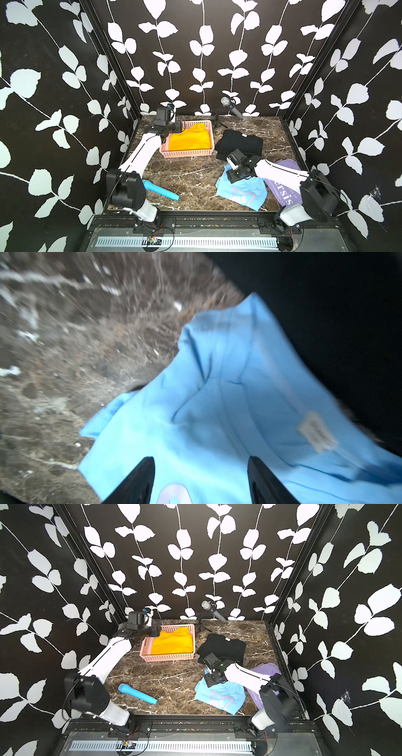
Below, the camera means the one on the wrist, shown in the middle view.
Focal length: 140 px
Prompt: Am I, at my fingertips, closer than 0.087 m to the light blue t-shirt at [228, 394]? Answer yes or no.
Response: Yes.

